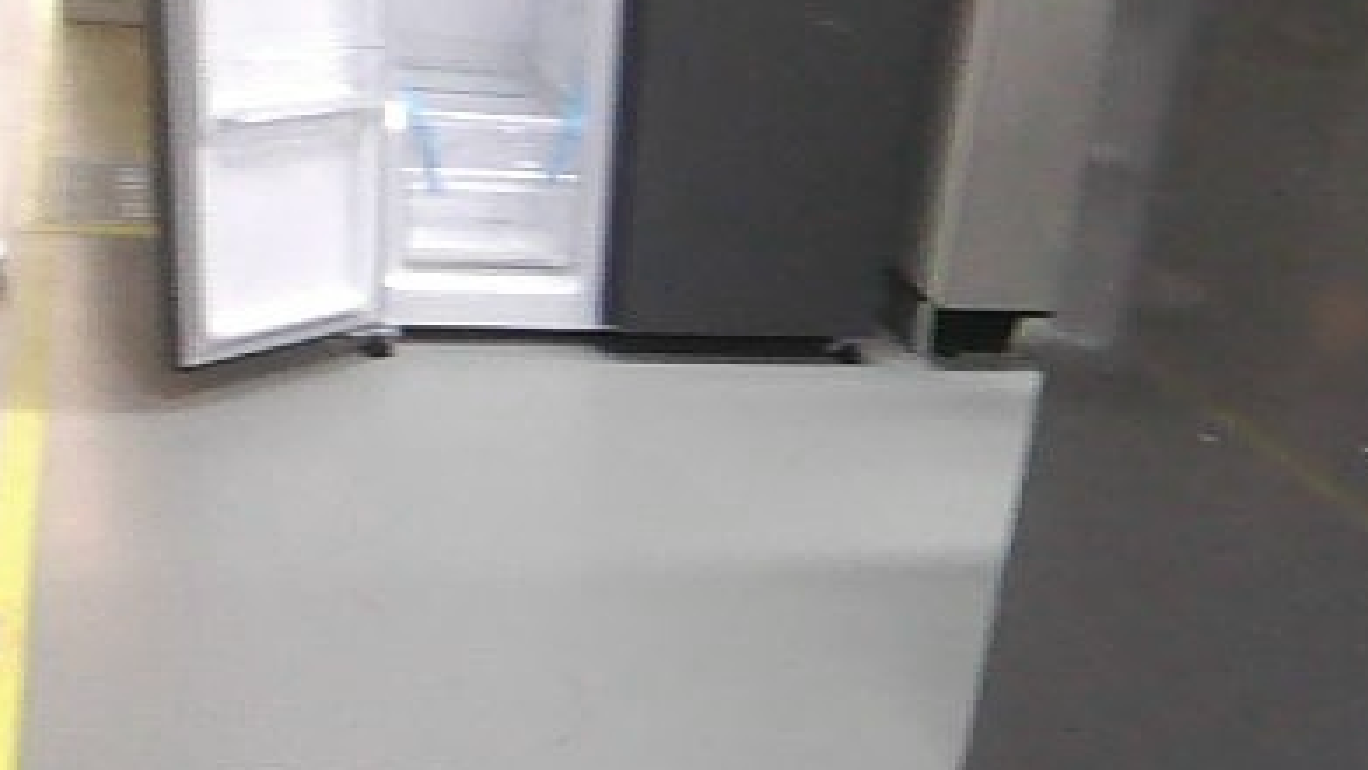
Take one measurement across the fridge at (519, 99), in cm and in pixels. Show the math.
Real span ≈ 119.0 cm
Edges: (162, 99), (925, 99)
Span in the image = 925 - 162 = 763 px
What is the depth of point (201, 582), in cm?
201.8
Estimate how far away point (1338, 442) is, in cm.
123.8
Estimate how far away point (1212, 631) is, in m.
1.393
